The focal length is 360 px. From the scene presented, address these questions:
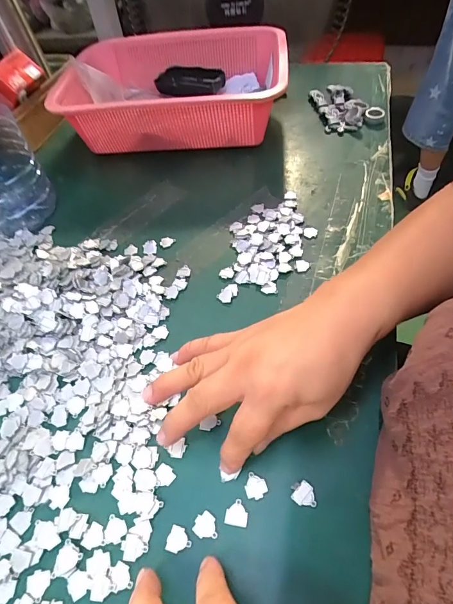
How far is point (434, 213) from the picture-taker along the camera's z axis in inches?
11.35

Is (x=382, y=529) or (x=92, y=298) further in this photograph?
(x=92, y=298)

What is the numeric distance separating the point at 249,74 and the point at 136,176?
24.4 cm

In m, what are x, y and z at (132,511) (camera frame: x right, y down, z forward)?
(-0.063, 0.139, 0.239)

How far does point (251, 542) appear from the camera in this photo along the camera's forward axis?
0.735 feet

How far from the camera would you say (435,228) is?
0.913 feet

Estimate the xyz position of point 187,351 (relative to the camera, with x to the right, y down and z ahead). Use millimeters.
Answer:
(-30, 37, 271)

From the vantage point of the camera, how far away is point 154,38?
54.3 cm

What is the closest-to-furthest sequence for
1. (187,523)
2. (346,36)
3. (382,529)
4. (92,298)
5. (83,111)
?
(382,529) → (187,523) → (92,298) → (83,111) → (346,36)

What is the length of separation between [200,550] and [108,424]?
0.355ft

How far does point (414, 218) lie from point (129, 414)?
274 millimetres

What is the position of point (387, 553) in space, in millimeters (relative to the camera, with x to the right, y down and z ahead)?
(83, 130, 187)

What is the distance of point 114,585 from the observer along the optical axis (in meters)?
0.217

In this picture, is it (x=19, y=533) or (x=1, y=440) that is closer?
(x=19, y=533)

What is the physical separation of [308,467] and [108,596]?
145 millimetres

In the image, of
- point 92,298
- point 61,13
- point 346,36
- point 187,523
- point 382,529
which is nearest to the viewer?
point 382,529

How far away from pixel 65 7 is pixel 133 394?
1.695 meters

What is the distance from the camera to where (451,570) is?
14.6 cm

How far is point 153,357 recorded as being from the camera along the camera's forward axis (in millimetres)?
309

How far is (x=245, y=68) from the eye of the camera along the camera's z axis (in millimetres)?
553

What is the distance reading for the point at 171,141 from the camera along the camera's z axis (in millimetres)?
471

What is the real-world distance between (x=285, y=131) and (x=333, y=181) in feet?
0.425

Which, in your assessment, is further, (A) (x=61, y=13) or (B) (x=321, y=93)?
(A) (x=61, y=13)
